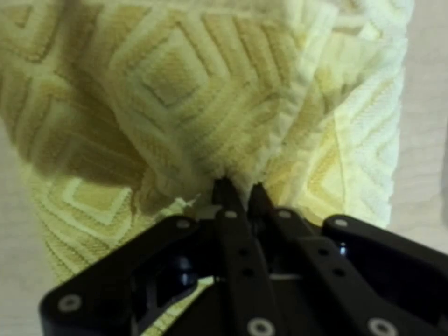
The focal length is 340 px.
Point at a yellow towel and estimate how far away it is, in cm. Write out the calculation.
Pixel: (176, 75)
Opposite edges: (10, 140), (399, 140)
Size in the image = 399 - 10 = 389 px
True size ≈ 18.3 cm
Depth = focal length · true size / size in the image = 340 · 18.3 / 389 = 16.0 cm
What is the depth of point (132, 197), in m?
0.165
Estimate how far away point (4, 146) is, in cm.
17.2
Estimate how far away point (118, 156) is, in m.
0.161
